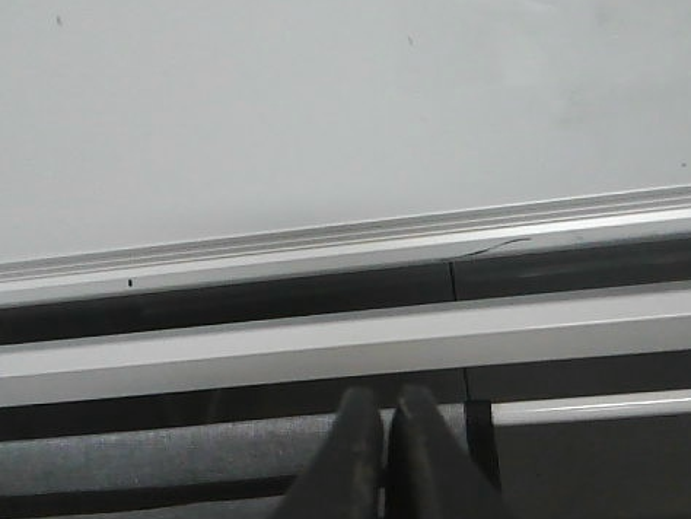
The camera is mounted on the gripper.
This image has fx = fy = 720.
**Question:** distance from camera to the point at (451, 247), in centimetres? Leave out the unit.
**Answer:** 25.6

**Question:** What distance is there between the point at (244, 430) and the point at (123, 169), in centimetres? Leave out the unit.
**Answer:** 14.2

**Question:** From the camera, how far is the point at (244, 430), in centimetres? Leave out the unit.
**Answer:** 33.7

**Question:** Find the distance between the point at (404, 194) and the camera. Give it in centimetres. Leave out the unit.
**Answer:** 24.9

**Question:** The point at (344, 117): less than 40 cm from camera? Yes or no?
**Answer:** yes

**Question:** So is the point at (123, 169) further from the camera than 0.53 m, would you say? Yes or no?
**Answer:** no

